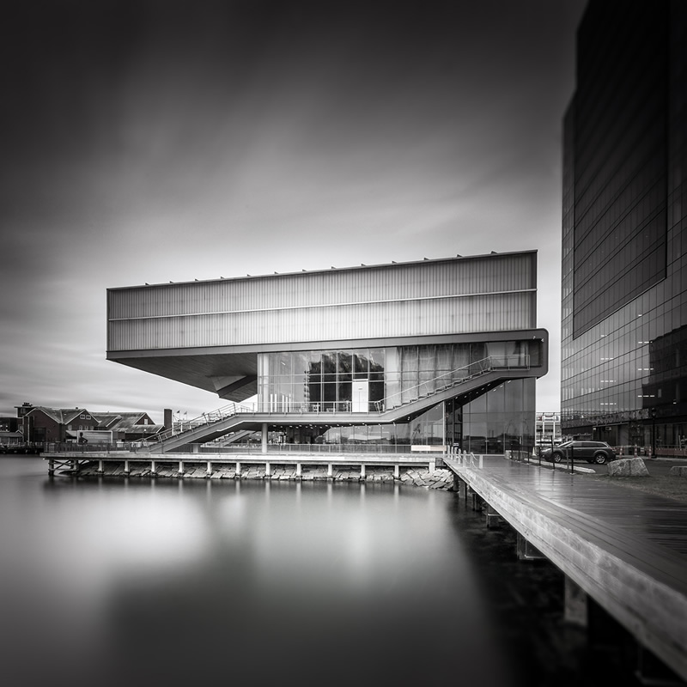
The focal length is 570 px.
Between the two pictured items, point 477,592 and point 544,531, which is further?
point 477,592

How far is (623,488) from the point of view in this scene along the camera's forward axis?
17203 mm

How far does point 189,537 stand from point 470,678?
14.8 m

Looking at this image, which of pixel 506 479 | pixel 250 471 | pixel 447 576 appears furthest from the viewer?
pixel 250 471

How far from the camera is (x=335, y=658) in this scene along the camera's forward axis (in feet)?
34.8

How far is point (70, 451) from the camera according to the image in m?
49.5

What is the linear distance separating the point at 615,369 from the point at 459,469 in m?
41.8

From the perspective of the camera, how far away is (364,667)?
33.6 ft

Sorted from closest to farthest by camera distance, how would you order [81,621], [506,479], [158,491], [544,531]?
1. [544,531]
2. [81,621]
3. [506,479]
4. [158,491]

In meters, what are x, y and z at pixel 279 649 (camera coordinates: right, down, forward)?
(-1.24, 5.92, 11.00)

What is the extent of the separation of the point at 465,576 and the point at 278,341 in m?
34.5

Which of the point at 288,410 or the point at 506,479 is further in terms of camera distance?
the point at 288,410

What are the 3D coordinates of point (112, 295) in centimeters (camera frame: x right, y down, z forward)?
(-2145, -442, 5272)

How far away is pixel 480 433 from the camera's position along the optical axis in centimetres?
4597

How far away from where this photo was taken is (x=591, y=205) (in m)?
75.6

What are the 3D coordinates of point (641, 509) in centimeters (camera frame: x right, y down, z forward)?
(644, 360, 1230)

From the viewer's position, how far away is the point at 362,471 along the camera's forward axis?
134 feet

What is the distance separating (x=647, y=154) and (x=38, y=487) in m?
64.1

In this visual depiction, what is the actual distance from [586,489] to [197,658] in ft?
37.6

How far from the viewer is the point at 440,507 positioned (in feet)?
94.9

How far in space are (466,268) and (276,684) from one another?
38.3 m

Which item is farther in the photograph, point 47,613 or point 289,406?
point 289,406

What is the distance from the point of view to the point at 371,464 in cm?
4066
